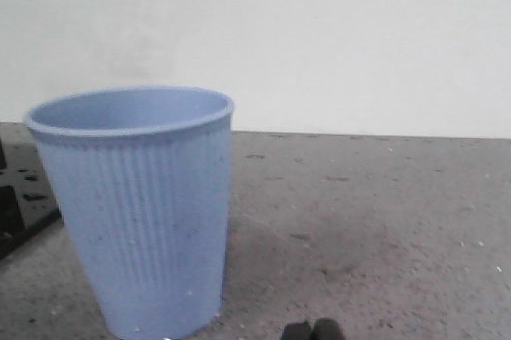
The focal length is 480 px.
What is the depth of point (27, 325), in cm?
23.9
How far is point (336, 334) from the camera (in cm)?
10.2
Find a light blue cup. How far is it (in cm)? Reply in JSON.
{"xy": [136, 157], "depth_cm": 18.1}
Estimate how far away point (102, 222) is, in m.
0.193
